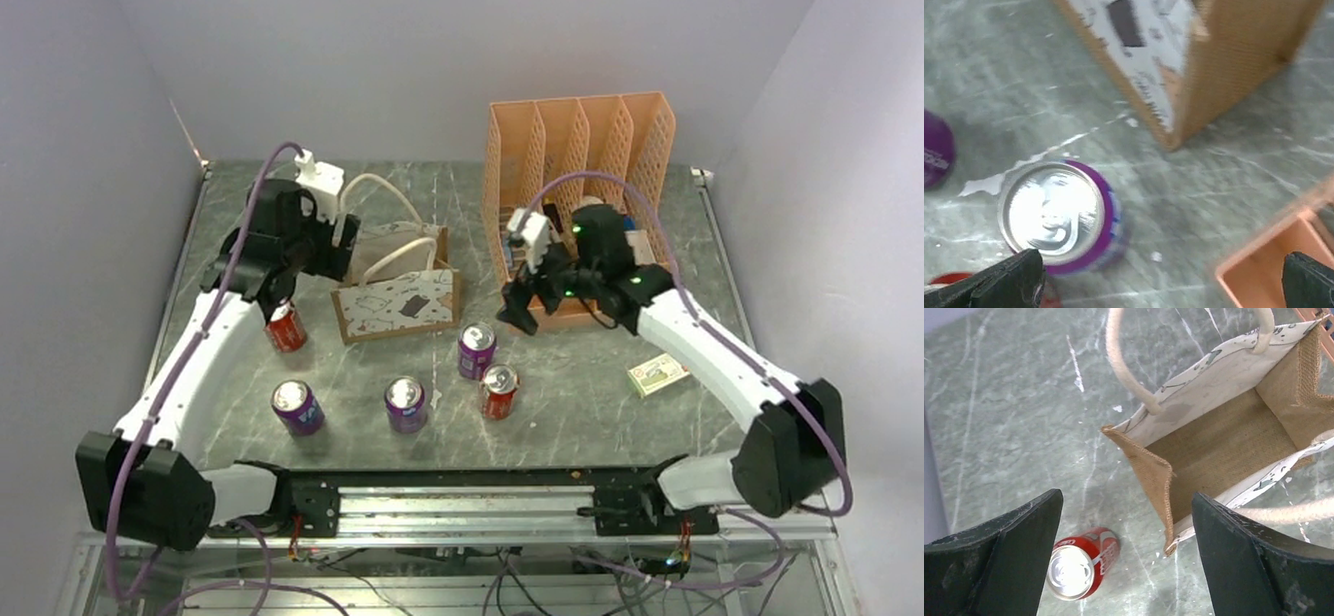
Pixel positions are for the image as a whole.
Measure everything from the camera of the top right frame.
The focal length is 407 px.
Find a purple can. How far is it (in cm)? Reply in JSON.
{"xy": [1057, 217], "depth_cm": 21.3}
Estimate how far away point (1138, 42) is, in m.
0.266
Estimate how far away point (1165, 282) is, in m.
0.321
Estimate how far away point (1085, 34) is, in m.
0.338
